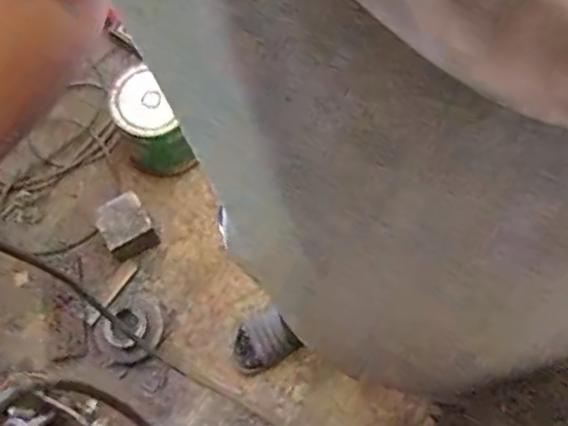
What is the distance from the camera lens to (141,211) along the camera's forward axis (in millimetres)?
1284

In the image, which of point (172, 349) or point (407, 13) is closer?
point (407, 13)

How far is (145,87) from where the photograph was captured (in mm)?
1260

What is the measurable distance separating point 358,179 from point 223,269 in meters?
1.10

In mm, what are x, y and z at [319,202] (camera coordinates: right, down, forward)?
(16, -5, 271)

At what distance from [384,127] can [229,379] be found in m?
1.12

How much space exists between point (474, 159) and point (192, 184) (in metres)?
1.20

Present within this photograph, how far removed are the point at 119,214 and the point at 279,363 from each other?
452mm

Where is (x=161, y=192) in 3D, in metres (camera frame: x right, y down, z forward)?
(-0.283, -0.046, 1.426)

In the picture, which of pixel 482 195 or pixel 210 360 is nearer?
pixel 482 195

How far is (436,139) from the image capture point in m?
0.22

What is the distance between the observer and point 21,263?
1.33 m

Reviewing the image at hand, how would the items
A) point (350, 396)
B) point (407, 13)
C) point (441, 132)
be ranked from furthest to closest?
point (350, 396)
point (441, 132)
point (407, 13)

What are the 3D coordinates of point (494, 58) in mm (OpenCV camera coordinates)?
(58, -42, 168)

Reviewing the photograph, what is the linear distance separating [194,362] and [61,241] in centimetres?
40.5

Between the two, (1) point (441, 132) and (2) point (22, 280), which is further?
(2) point (22, 280)

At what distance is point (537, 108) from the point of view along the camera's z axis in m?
0.18

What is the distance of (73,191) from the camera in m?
1.41

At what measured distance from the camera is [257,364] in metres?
1.25

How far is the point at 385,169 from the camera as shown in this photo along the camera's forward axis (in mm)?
241

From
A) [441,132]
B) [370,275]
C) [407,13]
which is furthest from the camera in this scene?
[370,275]

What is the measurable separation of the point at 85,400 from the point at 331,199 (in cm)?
109.3

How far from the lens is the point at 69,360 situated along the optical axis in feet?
4.13
